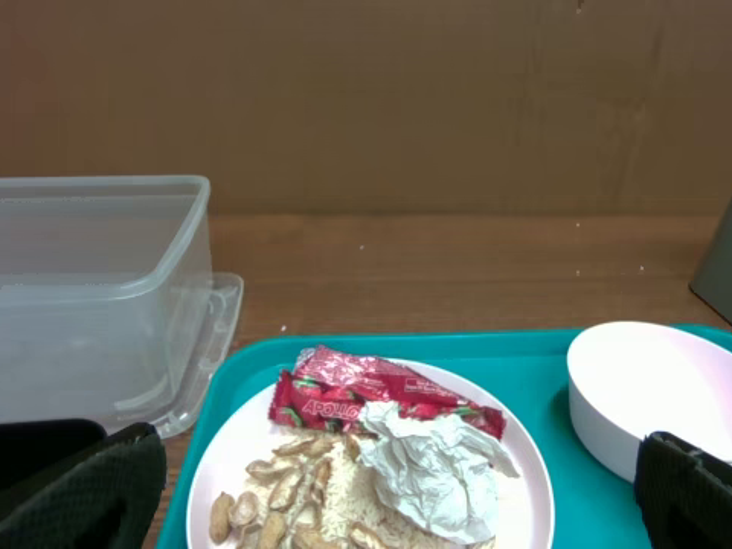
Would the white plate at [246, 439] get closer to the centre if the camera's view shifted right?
No.
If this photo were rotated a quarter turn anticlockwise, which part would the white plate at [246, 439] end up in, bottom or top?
Bottom.
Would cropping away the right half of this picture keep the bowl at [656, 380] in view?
No.
